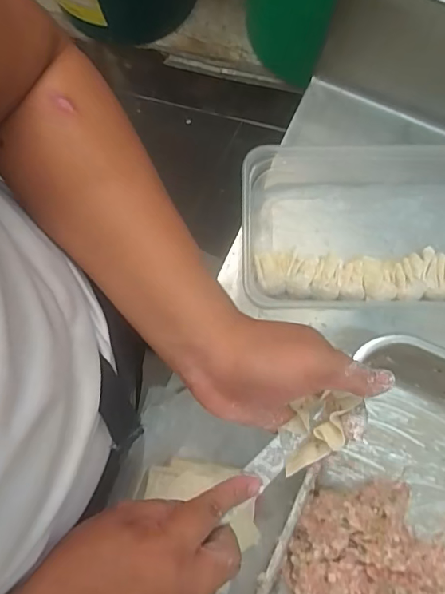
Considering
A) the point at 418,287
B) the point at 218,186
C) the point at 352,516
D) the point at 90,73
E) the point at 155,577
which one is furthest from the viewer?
the point at 218,186

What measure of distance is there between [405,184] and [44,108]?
39.2 cm

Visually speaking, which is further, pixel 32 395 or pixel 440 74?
pixel 440 74

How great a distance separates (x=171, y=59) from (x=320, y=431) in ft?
3.72

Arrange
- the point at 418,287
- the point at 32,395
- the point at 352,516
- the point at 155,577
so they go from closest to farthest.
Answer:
the point at 32,395 → the point at 155,577 → the point at 352,516 → the point at 418,287

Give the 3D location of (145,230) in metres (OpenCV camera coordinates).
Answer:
(-0.051, -0.045, 0.306)

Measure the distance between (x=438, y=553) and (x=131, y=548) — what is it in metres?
0.33

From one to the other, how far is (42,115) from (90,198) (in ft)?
0.19

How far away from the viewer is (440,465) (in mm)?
478

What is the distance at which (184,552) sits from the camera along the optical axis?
0.952 ft

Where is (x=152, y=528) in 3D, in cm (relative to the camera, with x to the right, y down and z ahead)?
(-4.4, 14.3, 29.5)

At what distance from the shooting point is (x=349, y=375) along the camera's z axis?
1.007 feet

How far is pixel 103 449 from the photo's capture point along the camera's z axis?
330mm

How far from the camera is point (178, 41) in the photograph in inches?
45.69

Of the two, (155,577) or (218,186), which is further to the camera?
(218,186)

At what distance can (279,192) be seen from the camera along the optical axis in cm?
52.0

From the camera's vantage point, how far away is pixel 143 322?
0.32 meters

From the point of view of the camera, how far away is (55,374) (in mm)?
270

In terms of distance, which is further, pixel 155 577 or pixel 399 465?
pixel 399 465

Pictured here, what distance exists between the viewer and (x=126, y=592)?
10.96 inches

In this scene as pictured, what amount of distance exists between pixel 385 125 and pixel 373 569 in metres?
0.47

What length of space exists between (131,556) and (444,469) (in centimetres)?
33.9

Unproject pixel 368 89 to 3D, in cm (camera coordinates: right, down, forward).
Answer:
(16.8, -23.9, 53.0)
